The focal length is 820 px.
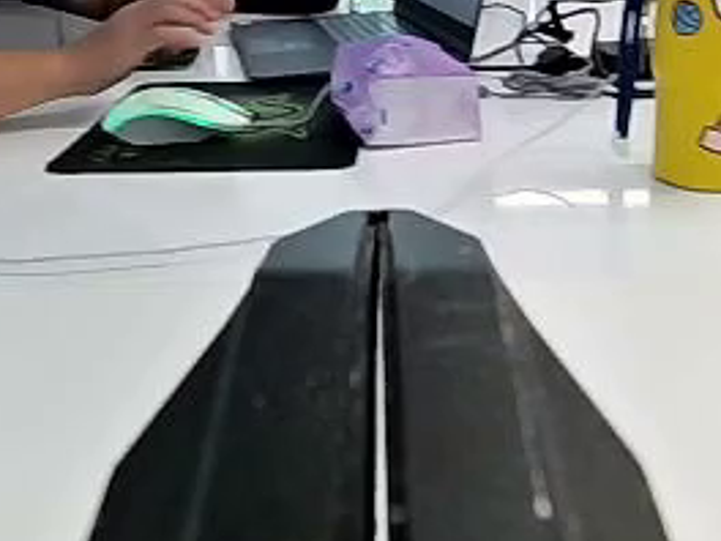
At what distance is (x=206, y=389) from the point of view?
67mm

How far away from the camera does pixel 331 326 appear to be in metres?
0.07

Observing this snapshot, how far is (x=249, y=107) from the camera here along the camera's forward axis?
0.82 metres

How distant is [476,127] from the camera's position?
0.69 m

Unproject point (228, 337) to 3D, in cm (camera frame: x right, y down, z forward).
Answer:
(-1.1, 0.6, 7.2)

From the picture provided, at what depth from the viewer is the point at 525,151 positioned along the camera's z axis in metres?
0.68

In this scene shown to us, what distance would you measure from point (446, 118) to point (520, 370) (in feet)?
2.02

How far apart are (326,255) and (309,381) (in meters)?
0.02

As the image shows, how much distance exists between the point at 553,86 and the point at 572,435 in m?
0.83

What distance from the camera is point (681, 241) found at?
509 millimetres

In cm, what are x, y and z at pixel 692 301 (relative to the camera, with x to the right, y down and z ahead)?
(17.5, 1.6, 44.0)

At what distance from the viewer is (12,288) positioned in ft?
1.56

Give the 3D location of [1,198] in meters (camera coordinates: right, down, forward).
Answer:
(-0.266, -0.055, 0.612)

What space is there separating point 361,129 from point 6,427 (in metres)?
0.41

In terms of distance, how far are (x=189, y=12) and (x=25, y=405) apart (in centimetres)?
59.6

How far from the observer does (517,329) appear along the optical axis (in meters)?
0.07

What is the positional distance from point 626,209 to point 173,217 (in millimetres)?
310

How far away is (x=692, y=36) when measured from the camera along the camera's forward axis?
520 millimetres
